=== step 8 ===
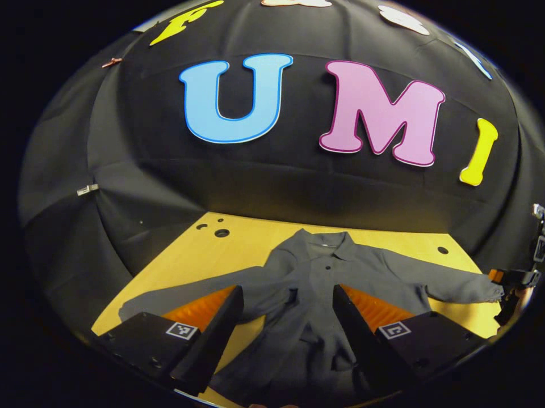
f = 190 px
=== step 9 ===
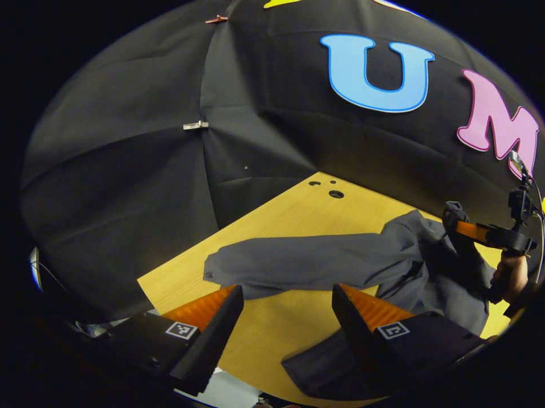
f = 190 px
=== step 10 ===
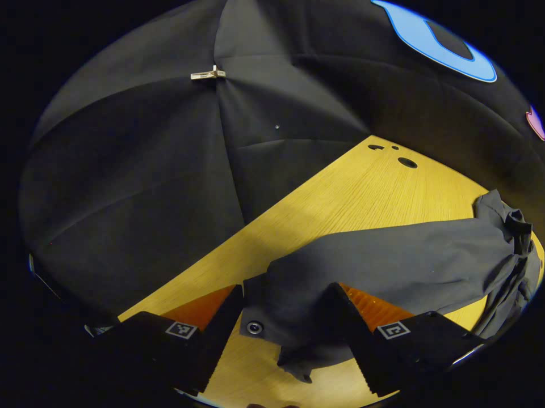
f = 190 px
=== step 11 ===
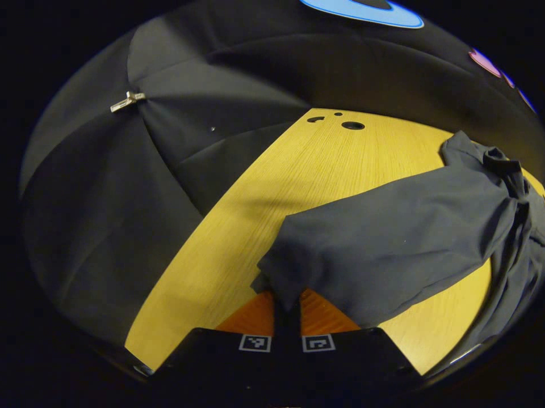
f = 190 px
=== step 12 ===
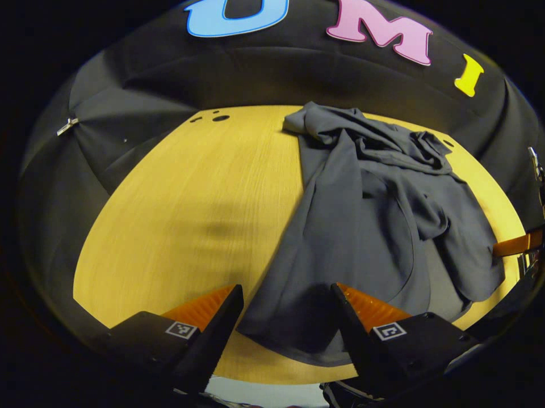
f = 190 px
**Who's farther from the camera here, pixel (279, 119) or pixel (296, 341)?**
Pixel (279, 119)

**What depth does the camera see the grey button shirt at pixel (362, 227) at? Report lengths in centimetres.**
19 centimetres

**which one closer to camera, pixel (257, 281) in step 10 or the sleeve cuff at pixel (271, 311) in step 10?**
The sleeve cuff at pixel (271, 311) in step 10

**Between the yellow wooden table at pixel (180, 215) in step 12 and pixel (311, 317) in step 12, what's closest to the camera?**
Pixel (311, 317) in step 12

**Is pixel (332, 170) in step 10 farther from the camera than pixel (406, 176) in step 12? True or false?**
True

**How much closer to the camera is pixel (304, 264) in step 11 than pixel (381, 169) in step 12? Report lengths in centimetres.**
11 centimetres

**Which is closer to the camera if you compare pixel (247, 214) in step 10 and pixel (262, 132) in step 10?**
Pixel (262, 132) in step 10

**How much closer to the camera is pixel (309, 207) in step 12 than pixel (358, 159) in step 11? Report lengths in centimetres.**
5 centimetres

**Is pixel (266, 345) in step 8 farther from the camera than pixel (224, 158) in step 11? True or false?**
False

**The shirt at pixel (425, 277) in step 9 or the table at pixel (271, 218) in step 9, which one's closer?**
The shirt

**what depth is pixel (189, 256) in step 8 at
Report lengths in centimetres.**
49 centimetres

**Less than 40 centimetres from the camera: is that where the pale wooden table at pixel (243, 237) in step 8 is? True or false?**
False

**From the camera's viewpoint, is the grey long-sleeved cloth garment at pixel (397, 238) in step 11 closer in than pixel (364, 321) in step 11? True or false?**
False

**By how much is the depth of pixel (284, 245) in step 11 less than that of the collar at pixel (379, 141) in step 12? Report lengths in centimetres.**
12 centimetres

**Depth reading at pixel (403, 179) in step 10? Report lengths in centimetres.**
30 centimetres

